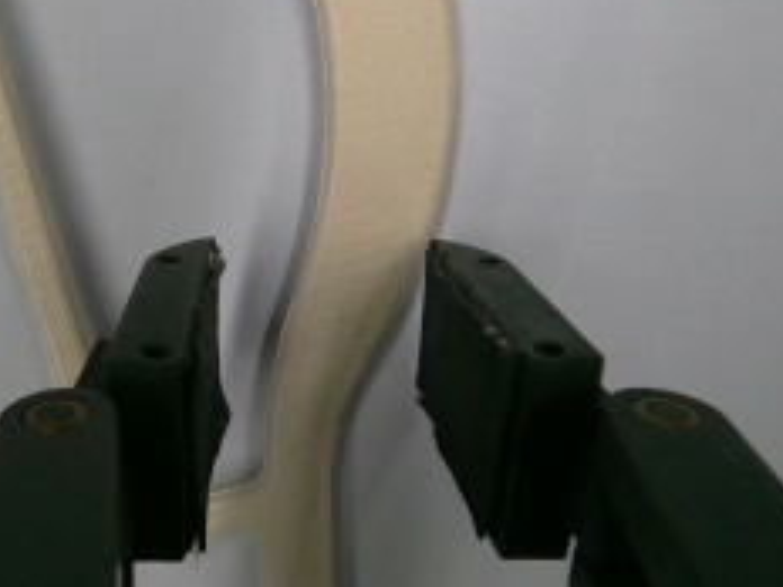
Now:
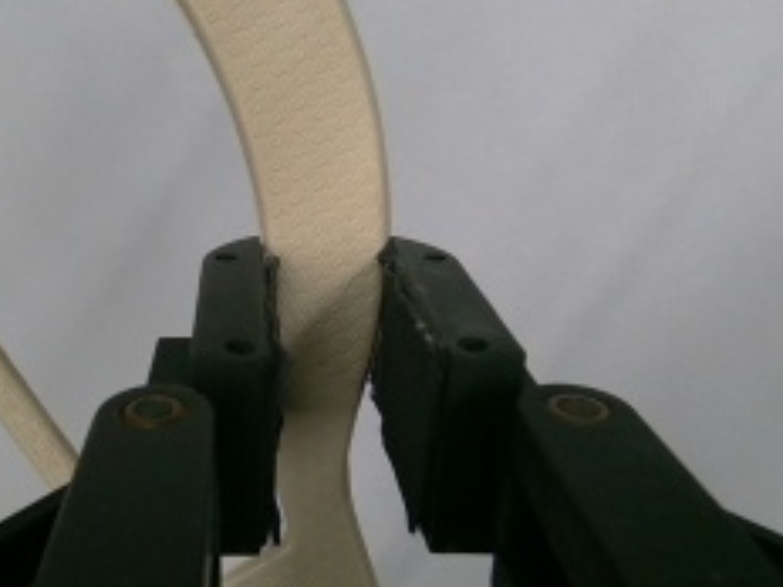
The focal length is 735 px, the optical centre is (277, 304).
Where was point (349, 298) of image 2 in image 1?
moved
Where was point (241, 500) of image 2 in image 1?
on the gripper
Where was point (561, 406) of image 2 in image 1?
on the gripper
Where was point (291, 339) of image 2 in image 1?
moved
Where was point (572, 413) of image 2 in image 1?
on the gripper
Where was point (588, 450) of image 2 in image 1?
on the gripper
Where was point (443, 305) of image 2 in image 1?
on the gripper
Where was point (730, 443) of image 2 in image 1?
out of view
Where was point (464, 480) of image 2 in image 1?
on the gripper
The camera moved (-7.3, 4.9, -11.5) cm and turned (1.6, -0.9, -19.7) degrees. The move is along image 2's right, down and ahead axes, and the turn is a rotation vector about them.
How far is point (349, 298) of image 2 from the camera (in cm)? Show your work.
In image 1: it moved, so can't triangulate
Depth by eye ≈ 9.1 cm
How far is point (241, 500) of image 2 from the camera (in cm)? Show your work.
In image 1: it moves with the camera, so can't triangulate
Depth by eye ≈ 7.7 cm
